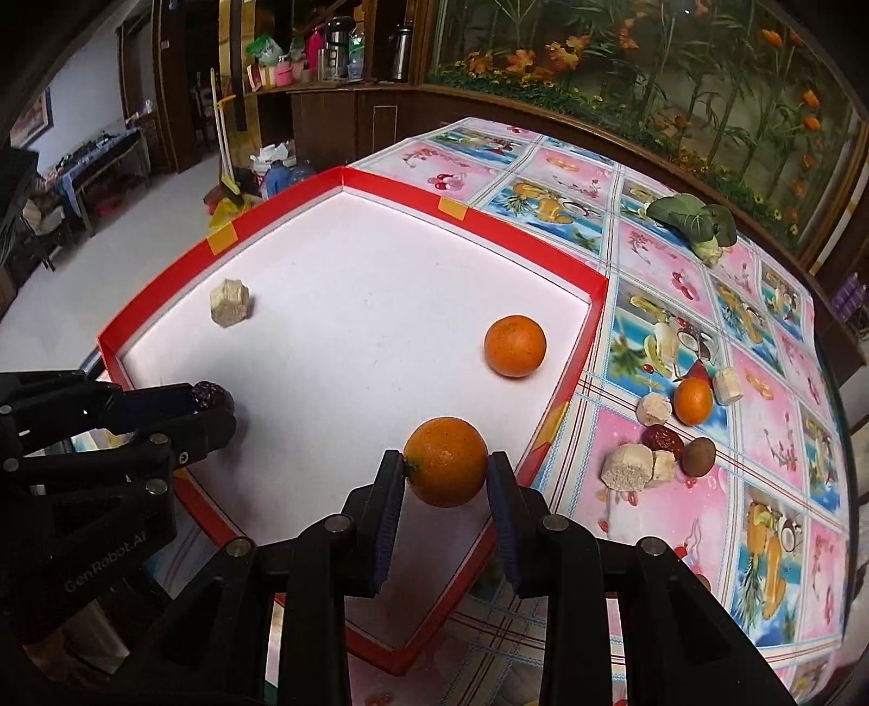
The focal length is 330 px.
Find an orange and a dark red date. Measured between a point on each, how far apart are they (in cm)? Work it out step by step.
Orange: pixel (446, 462), depth ≈ 11.4 cm
Dark red date: pixel (212, 395), depth ≈ 13.1 cm
Offset across the image ≈ 11.2 cm
Depth offset = 13.1 − 11.4 = 1.7 cm
Total distance = √(offset across the image² + depth offset²) = √(11.2² + 1.7²) = 11.3 cm
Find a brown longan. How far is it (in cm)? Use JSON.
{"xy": [699, 458], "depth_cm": 15.2}
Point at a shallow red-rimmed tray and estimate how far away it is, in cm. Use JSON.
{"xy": [591, 321], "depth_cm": 20.0}
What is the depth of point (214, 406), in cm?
12.9
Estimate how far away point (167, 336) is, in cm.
17.0
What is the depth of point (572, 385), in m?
0.16
